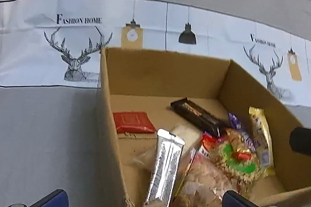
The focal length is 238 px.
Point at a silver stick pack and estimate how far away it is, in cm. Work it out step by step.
Position in the image: (164, 171)
Edge pixels: (153, 168), (177, 172)
Size in pixels = √((177 − 153)² + (172 − 168)²) = 24 px
Real size ≈ 3.0 cm
Distance from the camera = focal length × real size ÷ size in pixels = 238 × 3.0 ÷ 24 = 29.8 cm
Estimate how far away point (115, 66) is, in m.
0.43
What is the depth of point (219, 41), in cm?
68.1
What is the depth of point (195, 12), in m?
0.64
